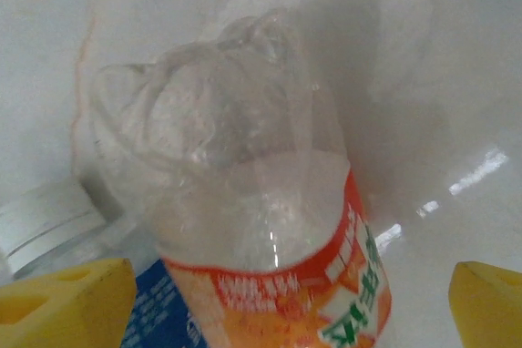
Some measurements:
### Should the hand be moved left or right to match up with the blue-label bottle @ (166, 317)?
Left

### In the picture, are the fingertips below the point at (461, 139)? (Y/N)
Y

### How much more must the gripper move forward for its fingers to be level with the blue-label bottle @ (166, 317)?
Approx. 7 millimeters

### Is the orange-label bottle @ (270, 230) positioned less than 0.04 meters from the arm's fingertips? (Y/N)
Y

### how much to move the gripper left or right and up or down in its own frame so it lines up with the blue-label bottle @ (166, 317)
39 millimeters left, 25 millimeters down

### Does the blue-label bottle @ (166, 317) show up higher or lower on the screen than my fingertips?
Lower

